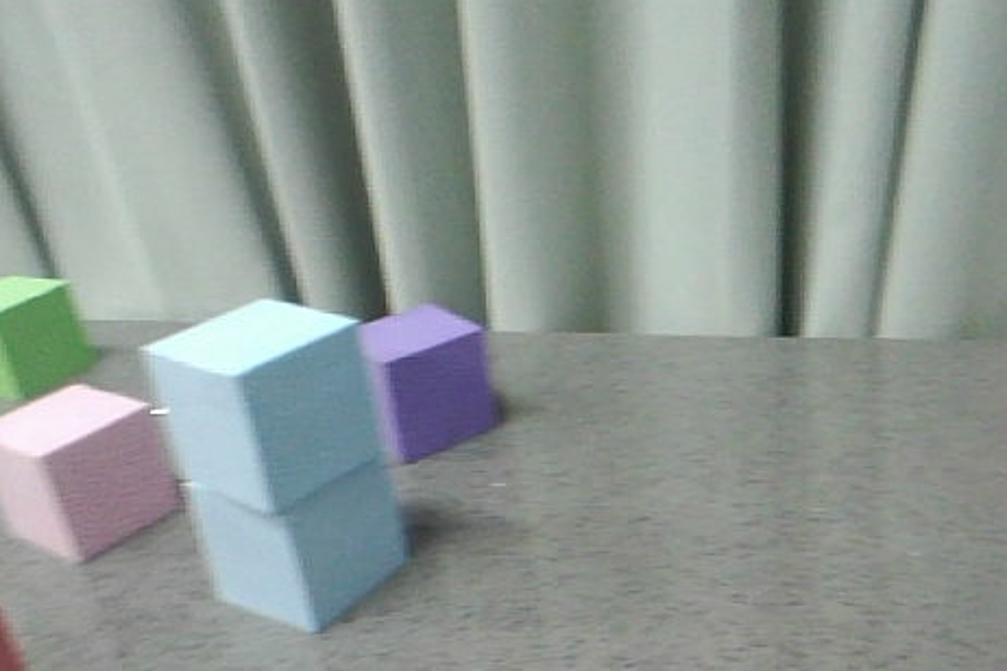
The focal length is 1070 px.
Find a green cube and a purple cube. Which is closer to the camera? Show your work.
Green cube: at (16, 338), depth ≈ 69.3 cm
Purple cube: at (428, 360), depth ≈ 55.8 cm
Compare the depths: 55.8 < 69.3
Closer to the camera: purple cube
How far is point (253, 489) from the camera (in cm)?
41.9
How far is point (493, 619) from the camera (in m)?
0.447
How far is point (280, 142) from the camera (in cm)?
71.5
